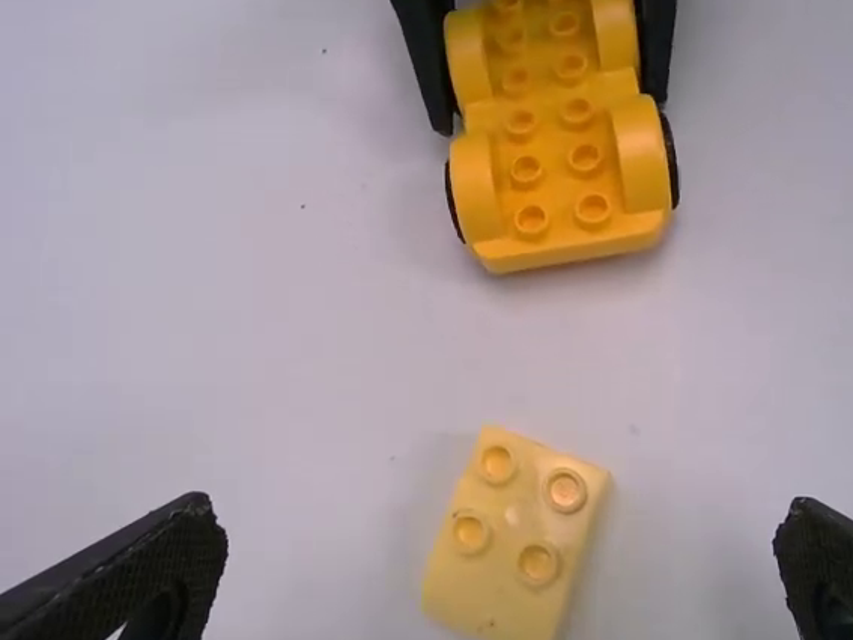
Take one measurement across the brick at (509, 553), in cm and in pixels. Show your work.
Actual span ~ 4.4 cm
Endpoints: (478, 638), (549, 448)
Span in the image = sqrt((549 - 478)**2 + (638 - 448)**2) = 203 px
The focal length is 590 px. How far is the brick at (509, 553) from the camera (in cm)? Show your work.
Depth = focal length * actual span / span in the image = 590 * 4.4 / 203 = 12.8 cm
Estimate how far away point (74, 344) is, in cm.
20.7
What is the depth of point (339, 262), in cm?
19.2
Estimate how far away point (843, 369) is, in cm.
14.5
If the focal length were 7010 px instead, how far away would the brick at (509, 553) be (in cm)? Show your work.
Depth = focal length * actual span / span in the image = 7010 * 4.4 / 203 = 151.9 cm
